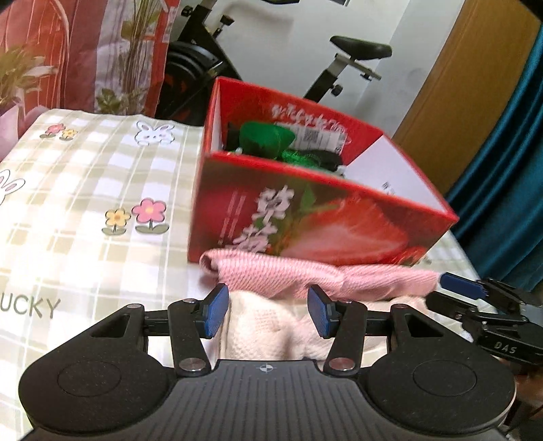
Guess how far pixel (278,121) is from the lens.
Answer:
approximately 37.5 centimetres
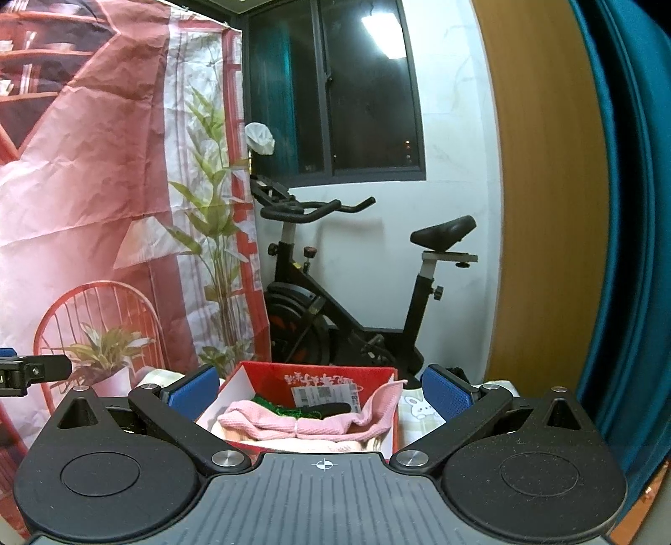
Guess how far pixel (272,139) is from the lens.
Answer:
approximately 154.8 centimetres
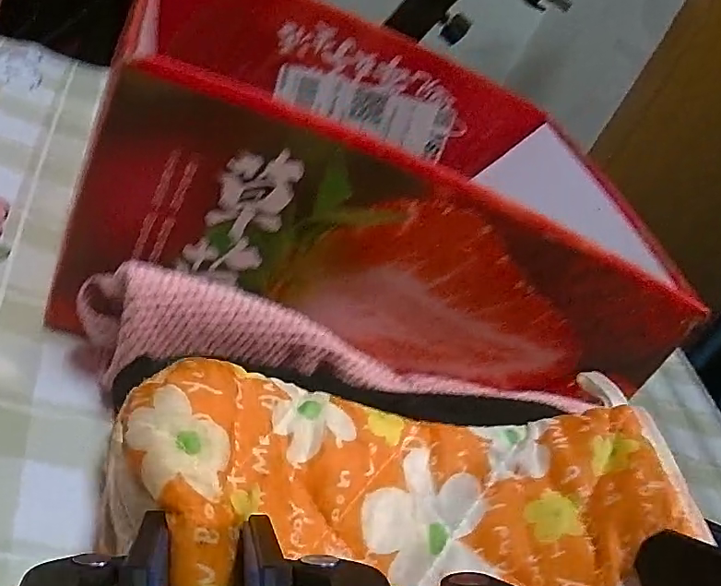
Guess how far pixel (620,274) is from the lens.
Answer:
approximately 30.7 centimetres
